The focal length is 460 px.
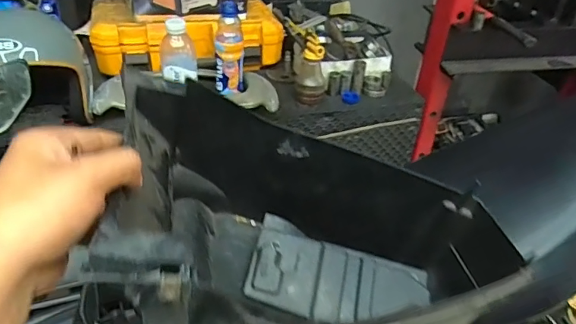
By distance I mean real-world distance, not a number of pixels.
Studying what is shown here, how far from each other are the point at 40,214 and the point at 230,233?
0.32m

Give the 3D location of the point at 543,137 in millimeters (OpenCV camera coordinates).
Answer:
(414, -39, 759)

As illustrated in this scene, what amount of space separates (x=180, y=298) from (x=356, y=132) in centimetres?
86.7

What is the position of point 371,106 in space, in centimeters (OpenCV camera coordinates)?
(20.1, -13.4, 111.7)

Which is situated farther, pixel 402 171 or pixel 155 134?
pixel 402 171

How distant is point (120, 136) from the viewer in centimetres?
35.3

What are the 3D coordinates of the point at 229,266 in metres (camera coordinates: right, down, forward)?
(-0.065, 0.117, 0.517)

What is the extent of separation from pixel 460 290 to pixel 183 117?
0.38 metres

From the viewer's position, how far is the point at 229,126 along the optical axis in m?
0.52

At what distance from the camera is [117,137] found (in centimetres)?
34.9

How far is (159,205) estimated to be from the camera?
1.225 ft

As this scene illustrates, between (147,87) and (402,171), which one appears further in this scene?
(402,171)

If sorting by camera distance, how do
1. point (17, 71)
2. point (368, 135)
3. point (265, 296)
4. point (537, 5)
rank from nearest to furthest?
point (265, 296), point (17, 71), point (368, 135), point (537, 5)

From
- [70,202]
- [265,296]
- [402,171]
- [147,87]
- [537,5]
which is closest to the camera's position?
[70,202]

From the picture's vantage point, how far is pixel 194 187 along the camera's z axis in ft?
1.78

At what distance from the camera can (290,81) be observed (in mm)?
1134

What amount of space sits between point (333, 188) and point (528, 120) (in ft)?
1.37

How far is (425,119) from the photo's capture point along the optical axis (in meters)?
1.38

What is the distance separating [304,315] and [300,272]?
0.152 ft

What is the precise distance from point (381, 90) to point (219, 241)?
749 mm

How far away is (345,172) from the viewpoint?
0.56m

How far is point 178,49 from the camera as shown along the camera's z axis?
946 mm

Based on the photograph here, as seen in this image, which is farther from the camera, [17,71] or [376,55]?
[376,55]
